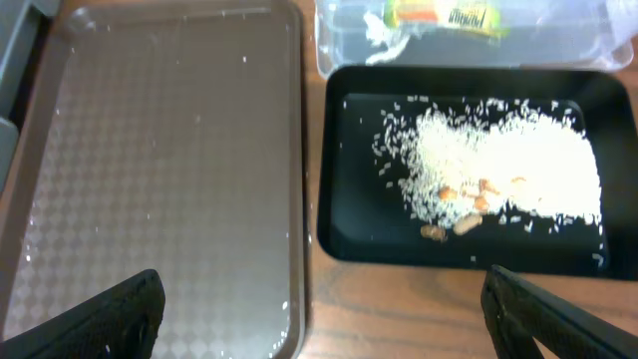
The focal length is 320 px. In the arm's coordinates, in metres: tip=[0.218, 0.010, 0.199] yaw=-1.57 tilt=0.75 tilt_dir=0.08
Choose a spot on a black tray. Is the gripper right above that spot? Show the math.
Black tray: at (366, 227)
Where the gripper would land: (332, 289)
Gap right in the picture ≈ 0.032 m
Gap up in the picture ≈ 0.055 m
Picture right, in the arm's axes = (cos(yaw), sin(yaw)) = (cos(-1.57), sin(-1.57)) = (0.001, -1.000)
Picture up, in the arm's axes = (-sin(yaw), cos(yaw)) = (1.000, 0.001)
Move = gap right * picture right + gap up * picture up = 0.032 * (0.001, -1.000) + 0.055 * (1.000, 0.001) = (0.055, -0.032) m
New position = tip + move = (0.218, 0.010) + (0.055, -0.032) = (0.273, -0.022) m
Length of the move = sqrt(0.055^2 + (-0.032)^2) = 0.064 m
Lined up (within 0.02 m)? 0.064 >= 0.02, so no
